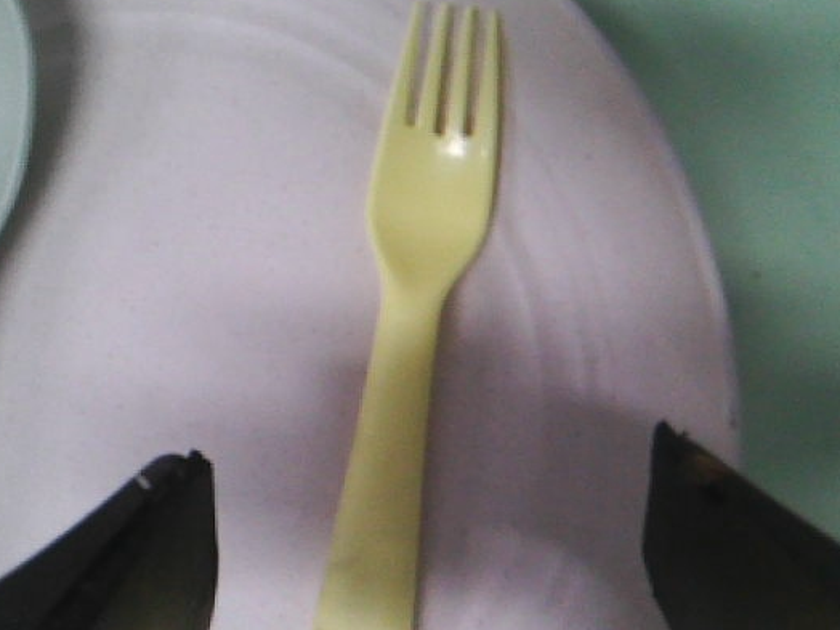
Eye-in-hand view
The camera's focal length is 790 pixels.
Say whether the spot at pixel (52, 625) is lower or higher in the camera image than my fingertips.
lower
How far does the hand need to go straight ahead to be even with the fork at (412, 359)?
1.9 in
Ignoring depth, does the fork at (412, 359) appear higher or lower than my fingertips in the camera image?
higher
